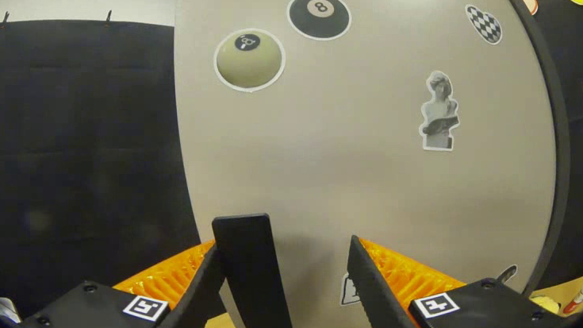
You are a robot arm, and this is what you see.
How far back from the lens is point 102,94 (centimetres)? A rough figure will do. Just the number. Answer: 75
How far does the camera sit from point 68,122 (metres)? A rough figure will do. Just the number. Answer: 0.64
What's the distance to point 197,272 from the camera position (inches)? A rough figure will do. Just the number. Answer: 4
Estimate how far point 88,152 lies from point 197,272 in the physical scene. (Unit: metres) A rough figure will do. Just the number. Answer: 0.89
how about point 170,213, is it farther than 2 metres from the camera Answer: no
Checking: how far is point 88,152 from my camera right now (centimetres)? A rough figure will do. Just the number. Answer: 70
